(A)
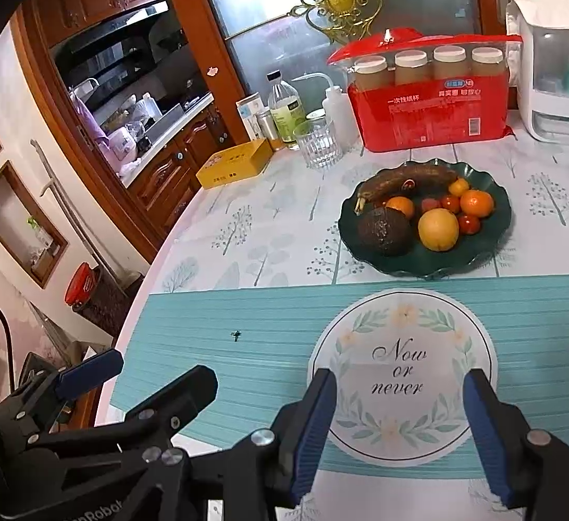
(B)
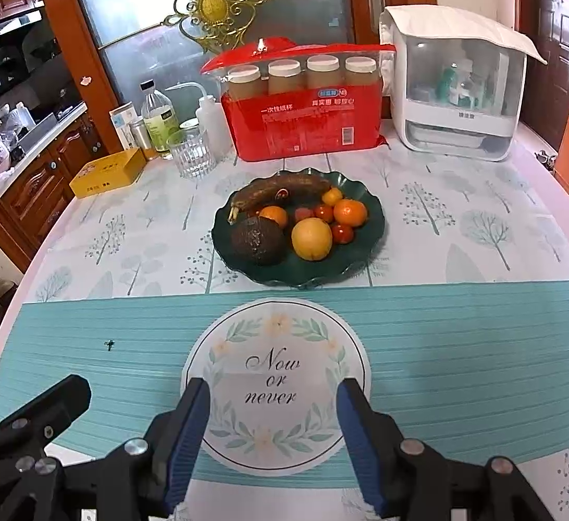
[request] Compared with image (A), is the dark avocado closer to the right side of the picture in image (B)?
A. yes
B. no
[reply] B
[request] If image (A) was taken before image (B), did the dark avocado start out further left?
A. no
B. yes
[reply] A
